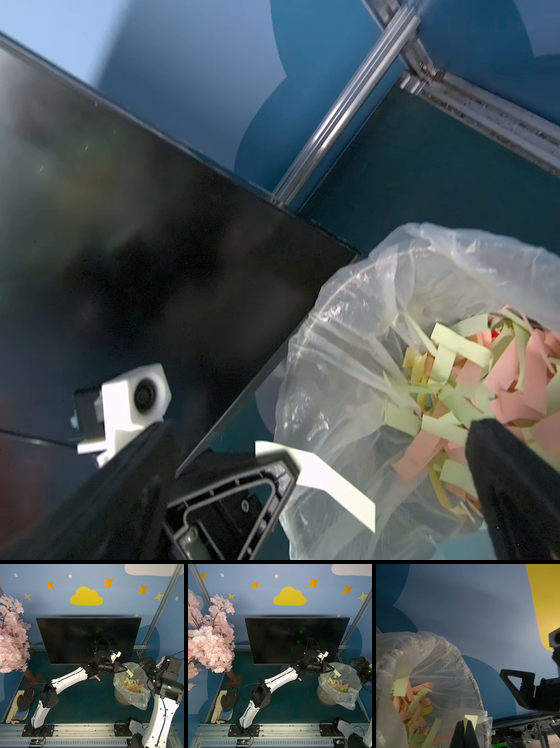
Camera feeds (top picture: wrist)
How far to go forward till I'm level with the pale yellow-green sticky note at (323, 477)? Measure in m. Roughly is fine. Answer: Still 0.05 m.
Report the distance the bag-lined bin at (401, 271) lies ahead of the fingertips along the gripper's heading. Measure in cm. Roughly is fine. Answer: Roughly 13 cm.
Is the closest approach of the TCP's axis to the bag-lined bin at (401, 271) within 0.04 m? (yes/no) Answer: no
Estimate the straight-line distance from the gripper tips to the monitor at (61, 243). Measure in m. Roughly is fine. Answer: The monitor at (61, 243) is 0.23 m away.
